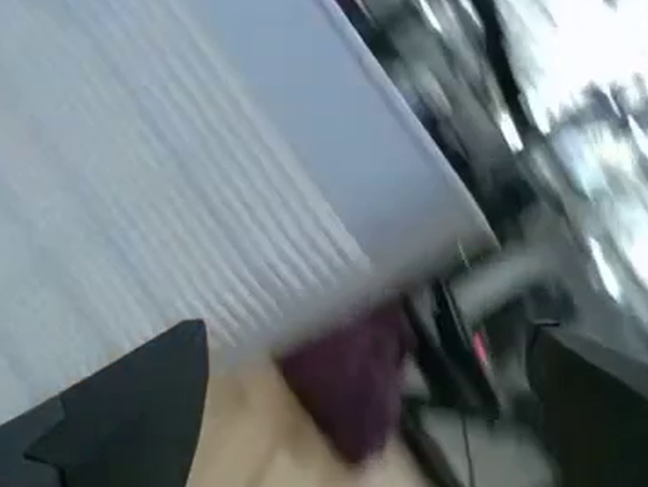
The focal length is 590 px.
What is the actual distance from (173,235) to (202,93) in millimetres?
36

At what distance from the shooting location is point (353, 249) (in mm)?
145

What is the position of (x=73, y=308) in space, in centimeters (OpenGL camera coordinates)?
(-6.9, -1.8, -15.9)

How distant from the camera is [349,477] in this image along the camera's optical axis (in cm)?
50.4

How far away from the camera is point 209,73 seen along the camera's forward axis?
14.3cm

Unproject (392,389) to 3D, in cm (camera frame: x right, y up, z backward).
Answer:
(6.9, -14.7, -59.1)

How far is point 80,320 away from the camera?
6.28 inches

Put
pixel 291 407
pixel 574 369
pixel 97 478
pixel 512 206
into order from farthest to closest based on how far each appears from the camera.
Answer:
pixel 512 206, pixel 291 407, pixel 574 369, pixel 97 478

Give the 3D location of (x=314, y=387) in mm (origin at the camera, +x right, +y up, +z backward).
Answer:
(-9, -133, -540)

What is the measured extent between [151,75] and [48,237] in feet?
0.172

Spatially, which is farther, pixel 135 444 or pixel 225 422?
pixel 225 422

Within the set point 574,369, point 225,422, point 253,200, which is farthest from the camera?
point 225,422

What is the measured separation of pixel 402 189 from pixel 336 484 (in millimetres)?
394

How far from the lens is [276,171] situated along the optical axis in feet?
0.471

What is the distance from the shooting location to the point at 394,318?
65.5 cm

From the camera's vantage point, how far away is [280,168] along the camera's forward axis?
0.143 m

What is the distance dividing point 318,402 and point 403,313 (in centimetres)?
19.4

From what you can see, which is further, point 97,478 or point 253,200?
point 253,200

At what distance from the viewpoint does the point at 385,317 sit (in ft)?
2.108

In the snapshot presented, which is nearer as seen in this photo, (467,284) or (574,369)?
(574,369)

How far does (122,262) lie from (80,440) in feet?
0.319

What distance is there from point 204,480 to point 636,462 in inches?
12.08

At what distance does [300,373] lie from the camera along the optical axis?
543 mm
